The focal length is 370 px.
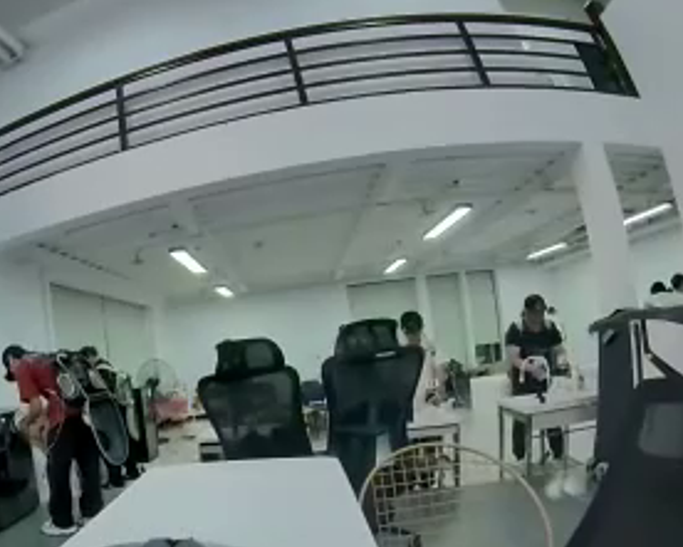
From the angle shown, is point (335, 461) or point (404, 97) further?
point (404, 97)

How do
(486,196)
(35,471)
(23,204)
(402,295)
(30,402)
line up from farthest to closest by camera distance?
(402,295)
(486,196)
(23,204)
(35,471)
(30,402)

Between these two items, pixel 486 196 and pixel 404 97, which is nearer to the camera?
pixel 404 97

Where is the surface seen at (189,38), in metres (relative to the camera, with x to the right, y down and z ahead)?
(-1.227, -2.324, 3.239)

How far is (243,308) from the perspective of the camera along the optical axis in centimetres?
659.8

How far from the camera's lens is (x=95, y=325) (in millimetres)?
4711

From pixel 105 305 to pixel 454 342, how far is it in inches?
244.84

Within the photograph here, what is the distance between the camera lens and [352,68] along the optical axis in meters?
3.283

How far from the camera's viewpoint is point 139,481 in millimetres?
849

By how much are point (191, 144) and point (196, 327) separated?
4.383 metres

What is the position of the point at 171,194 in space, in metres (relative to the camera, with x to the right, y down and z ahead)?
(-1.277, -0.677, 2.778)

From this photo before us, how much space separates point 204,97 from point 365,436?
300.7 centimetres

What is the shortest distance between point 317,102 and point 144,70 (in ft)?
5.404

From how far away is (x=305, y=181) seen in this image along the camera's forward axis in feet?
12.240

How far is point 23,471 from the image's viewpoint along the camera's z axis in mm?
1802

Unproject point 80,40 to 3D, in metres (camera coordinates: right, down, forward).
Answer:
(-2.469, -2.728, 3.191)

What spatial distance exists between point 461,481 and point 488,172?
2.980m

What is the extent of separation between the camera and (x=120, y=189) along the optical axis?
2681mm

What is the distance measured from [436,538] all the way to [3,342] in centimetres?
410.4

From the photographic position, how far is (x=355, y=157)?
2941 mm

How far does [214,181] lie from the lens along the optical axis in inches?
109.01

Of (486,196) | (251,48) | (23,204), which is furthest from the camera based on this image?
(486,196)

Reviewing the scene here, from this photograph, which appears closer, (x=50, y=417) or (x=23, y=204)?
(x=50, y=417)
